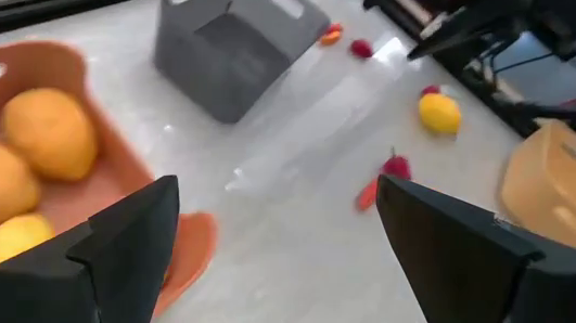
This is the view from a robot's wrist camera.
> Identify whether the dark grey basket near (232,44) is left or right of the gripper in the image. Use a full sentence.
To grasp the dark grey basket near (232,44), the jaws have to slide left.
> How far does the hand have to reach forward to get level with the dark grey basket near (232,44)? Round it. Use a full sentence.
Counting only the direction the gripper points, the dark grey basket near (232,44) is ahead of the jaw tips by 15 inches.
